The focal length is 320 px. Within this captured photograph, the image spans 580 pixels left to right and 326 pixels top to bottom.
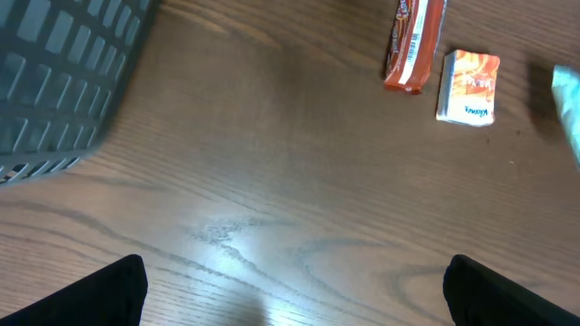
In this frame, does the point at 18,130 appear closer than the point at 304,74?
Yes

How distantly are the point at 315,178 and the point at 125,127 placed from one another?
0.690ft

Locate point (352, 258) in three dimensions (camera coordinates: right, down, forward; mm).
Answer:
(70, 108, 352)

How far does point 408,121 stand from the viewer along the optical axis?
1.163 ft

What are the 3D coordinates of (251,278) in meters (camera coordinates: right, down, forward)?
(-0.042, 0.126, 0.344)

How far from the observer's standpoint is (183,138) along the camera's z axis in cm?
33.7

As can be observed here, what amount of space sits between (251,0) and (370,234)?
290mm

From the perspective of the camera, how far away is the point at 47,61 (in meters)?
0.198

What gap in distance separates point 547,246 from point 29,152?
1.714 ft

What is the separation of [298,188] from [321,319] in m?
0.150

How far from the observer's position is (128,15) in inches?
10.90

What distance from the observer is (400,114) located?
35.4 cm

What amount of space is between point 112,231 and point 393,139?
322 millimetres

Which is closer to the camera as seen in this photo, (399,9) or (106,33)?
(106,33)

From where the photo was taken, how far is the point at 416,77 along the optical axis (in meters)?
0.325

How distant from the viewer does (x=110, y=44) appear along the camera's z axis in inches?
10.50

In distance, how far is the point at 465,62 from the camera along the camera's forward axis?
1.057 feet

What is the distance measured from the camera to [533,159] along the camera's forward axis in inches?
14.39

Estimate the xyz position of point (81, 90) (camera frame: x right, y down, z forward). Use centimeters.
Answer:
(-16.6, -5.8, 25.1)

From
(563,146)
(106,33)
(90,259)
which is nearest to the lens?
(106,33)

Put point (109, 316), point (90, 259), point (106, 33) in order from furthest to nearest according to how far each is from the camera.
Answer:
point (90, 259)
point (106, 33)
point (109, 316)

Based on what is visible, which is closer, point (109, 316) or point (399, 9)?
point (109, 316)

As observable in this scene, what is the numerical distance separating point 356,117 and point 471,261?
0.912 feet
